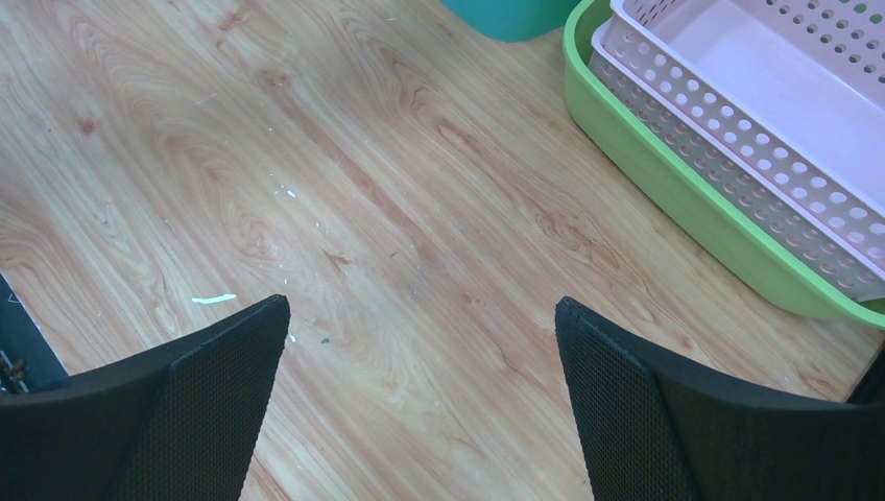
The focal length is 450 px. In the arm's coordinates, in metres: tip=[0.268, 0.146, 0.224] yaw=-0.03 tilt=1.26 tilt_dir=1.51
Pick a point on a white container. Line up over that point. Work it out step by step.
White container: pixel (750, 192)
Spot straight below the gripper: (408, 378)
Offset right in the picture ≈ 0.248 m
Offset up in the picture ≈ 0.127 m
Picture right, in the arm's axes = (cos(yaw), sin(yaw)) = (cos(-0.03), sin(-0.03)) = (1.000, -0.030)
Picture up, in the arm's axes = (-sin(yaw), cos(yaw)) = (0.030, 1.000)
Move = offset right × picture right + offset up × picture up = 0.248 × (1.000, -0.030) + 0.127 × (0.030, 1.000) = (0.252, 0.120) m
Goal = tip + move = (0.268, 0.146) + (0.252, 0.120) = (0.520, 0.266) m
Distance to move = √(0.252² + 0.120²) = 0.279 m
Lined up already (within 0.02 m)? 0.279 ≥ 0.02, so no
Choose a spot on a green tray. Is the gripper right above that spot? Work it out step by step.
Green tray: pixel (730, 235)
Spot straight below the gripper: (408, 378)
Offset right in the picture ≈ 0.241 m
Offset up in the picture ≈ 0.101 m
Picture right, in the arm's axes = (cos(yaw), sin(yaw)) = (cos(-0.03), sin(-0.03)) = (1.000, -0.030)
Picture up, in the arm's axes = (-sin(yaw), cos(yaw)) = (0.030, 1.000)
Move = offset right × picture right + offset up × picture up = 0.241 × (1.000, -0.030) + 0.101 × (0.030, 1.000) = (0.244, 0.094) m
Goal = tip + move = (0.268, 0.146) + (0.244, 0.094) = (0.512, 0.240) m
Distance to move = √(0.244² + 0.094²) = 0.261 m
Lined up (within 0.02 m)? 0.261 ≥ 0.02, so no
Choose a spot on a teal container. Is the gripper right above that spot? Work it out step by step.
Teal container: pixel (508, 20)
Spot straight below the gripper: (408, 378)
Offset right in the picture ≈ 0.089 m
Offset up in the picture ≈ 0.338 m
Picture right, in the arm's axes = (cos(yaw), sin(yaw)) = (cos(-0.03), sin(-0.03)) = (1.000, -0.030)
Picture up, in the arm's axes = (-sin(yaw), cos(yaw)) = (0.030, 1.000)
Move = offset right × picture right + offset up × picture up = 0.089 × (1.000, -0.030) + 0.338 × (0.030, 1.000) = (0.099, 0.335) m
Goal = tip + move = (0.268, 0.146) + (0.099, 0.335) = (0.367, 0.481) m
Distance to move = √(0.099² + 0.335²) = 0.349 m
Lined up (within 0.02 m)? 0.349 ≥ 0.02, so no
